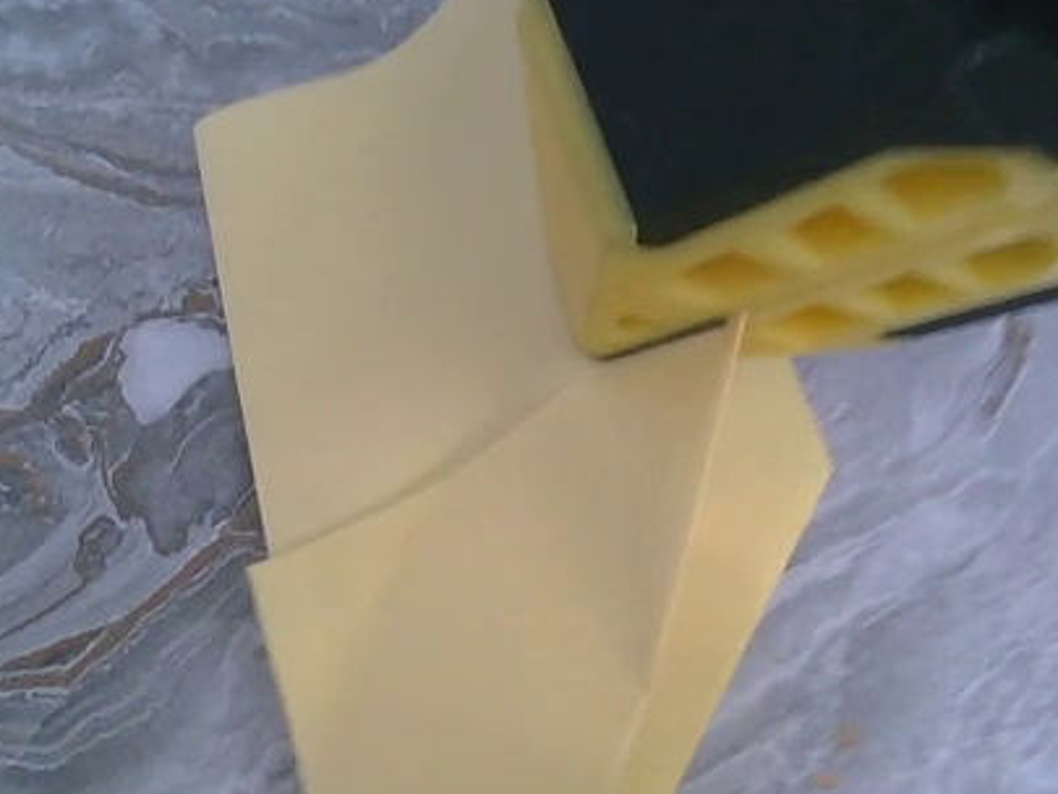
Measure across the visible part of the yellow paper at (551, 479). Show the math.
Real size ≈ 9.2 cm
Edge pixels: (271, 535), (814, 428)
Size in the image = √((814 − 271)² + (535 − 428)²) = 553 px
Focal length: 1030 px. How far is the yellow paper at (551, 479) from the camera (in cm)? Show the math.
Distance from the camera = focal length × real size / size in the image = 1030 × 9.2 / 553 = 17.1 cm
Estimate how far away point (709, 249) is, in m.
0.094
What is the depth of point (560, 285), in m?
0.120
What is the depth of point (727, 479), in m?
0.168
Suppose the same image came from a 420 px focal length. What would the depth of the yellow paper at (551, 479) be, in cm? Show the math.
Distance from the camera = focal length × real size / size in the image = 420 × 9.2 / 553 = 7.0 cm
